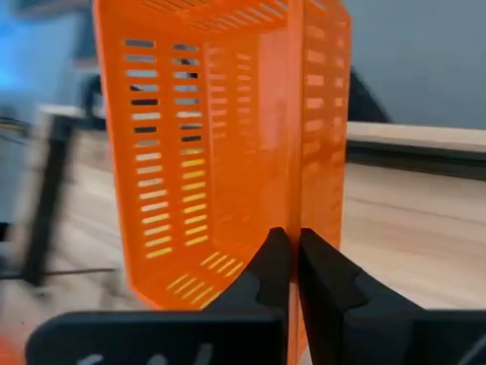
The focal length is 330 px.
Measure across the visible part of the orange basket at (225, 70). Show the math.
True span: about 11.6 cm
Edges: (112, 155), (343, 155)
Span in the image = 343 - 112 = 231 px
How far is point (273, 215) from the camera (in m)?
0.198
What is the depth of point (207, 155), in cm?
21.1
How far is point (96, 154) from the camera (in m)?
0.586
